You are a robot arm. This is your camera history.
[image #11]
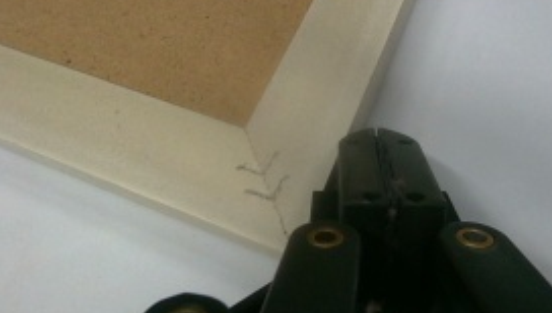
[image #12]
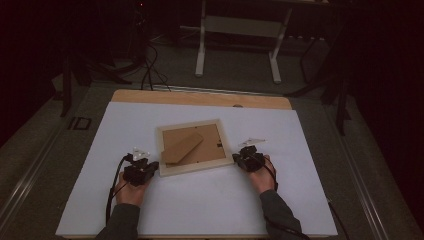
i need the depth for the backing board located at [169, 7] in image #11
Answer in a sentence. Seen from the camera, the backing board located at [169, 7] in image #11 lies at a depth of 174 millimetres.
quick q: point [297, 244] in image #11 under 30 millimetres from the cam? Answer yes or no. No.
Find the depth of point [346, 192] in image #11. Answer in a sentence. The distance between the lens and point [346, 192] in image #11 is 80 millimetres.
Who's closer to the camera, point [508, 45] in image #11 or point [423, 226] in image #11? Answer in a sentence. Of point [508, 45] in image #11 and point [423, 226] in image #11, the camera is closer to point [423, 226] in image #11.
